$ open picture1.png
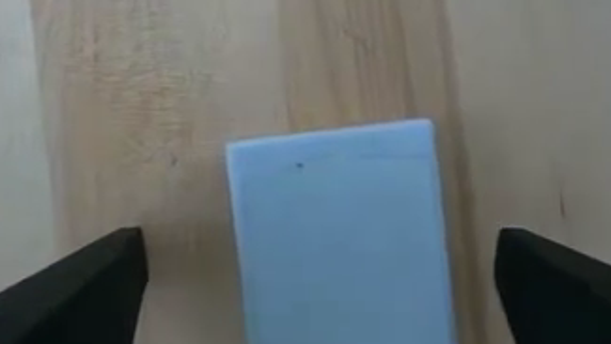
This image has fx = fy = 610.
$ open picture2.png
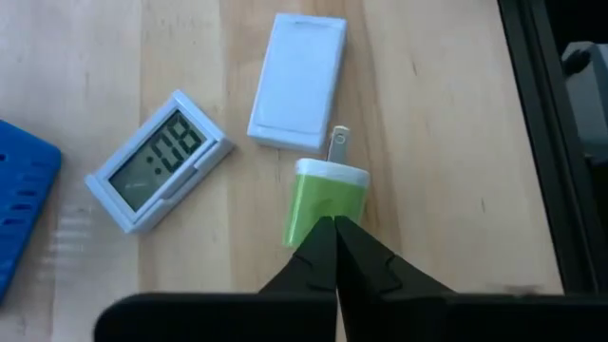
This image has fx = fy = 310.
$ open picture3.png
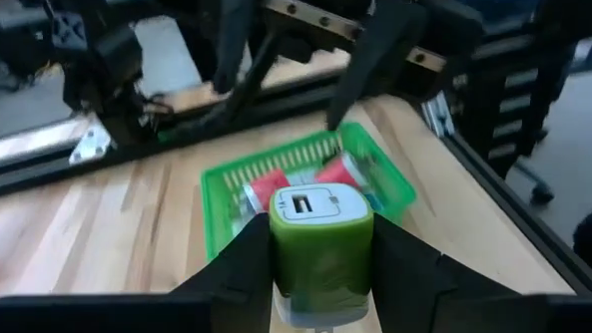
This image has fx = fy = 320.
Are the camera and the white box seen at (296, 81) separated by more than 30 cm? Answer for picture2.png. No
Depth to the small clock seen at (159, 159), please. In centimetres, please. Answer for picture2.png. 13.9
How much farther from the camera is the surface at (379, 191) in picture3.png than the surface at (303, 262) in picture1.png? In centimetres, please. 15.8
